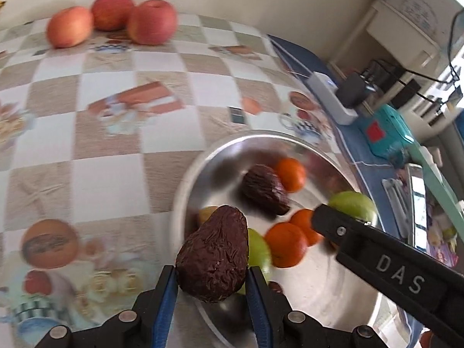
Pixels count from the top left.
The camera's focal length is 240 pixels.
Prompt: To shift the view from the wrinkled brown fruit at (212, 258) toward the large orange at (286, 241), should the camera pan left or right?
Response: right

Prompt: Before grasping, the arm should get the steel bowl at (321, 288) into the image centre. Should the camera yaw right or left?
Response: right

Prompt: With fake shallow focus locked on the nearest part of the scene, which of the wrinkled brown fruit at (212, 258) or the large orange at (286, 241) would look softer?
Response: the large orange

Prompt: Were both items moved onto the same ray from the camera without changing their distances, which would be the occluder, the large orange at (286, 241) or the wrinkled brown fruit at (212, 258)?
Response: the wrinkled brown fruit

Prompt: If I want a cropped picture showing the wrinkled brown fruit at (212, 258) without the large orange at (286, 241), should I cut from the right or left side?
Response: right

